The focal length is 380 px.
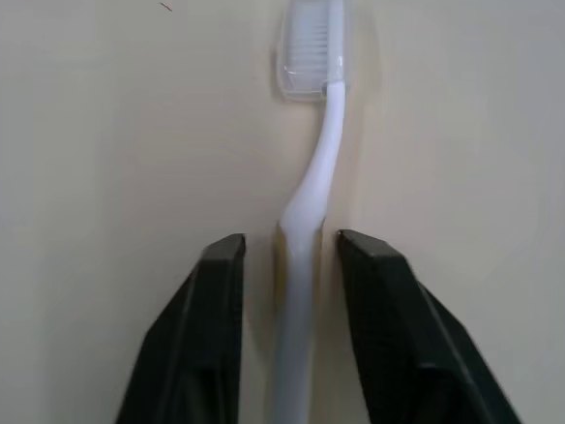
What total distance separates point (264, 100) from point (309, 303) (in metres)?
0.065

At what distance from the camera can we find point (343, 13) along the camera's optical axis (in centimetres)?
11.5

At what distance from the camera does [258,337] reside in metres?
0.103

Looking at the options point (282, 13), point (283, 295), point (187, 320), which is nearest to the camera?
point (187, 320)

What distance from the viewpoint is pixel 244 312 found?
104mm

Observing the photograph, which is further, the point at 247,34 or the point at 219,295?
the point at 247,34

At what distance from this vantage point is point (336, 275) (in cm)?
9.5

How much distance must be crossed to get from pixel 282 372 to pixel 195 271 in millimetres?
33

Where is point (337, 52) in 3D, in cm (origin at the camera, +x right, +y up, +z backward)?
(1.6, 4.6, -11.0)

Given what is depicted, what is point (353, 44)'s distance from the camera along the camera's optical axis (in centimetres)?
11.8

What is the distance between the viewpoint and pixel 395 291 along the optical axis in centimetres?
6.7

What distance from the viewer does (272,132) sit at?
0.116 m

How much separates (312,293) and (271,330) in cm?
2.1

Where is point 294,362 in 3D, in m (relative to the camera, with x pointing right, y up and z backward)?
(0.003, -0.034, -0.087)

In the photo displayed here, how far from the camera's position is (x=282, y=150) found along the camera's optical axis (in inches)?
4.49

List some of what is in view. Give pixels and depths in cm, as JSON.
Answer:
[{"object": "toothbrush", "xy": [306, 211], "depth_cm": 9.2}]

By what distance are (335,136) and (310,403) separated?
6.8 centimetres
